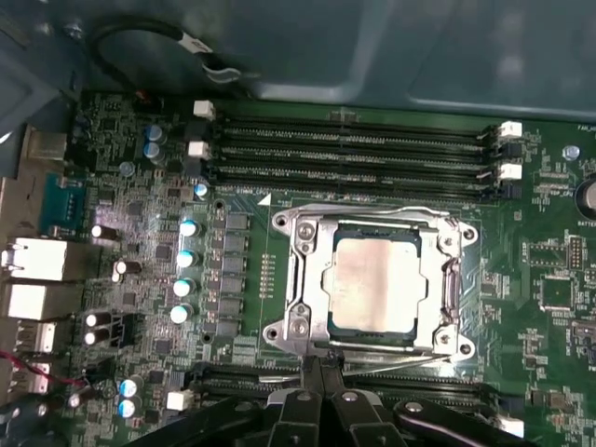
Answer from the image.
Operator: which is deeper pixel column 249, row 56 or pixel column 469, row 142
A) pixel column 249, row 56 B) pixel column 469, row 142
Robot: B)
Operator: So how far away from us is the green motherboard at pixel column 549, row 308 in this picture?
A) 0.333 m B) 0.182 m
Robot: B)
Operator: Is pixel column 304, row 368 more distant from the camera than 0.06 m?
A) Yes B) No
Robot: A)
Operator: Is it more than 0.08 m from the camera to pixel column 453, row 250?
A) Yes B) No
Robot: A)
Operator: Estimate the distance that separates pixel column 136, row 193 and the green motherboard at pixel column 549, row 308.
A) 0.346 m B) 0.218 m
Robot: B)
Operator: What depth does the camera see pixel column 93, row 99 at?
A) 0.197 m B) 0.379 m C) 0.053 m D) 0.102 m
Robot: A)
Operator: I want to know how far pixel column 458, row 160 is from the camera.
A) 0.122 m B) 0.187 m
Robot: B)
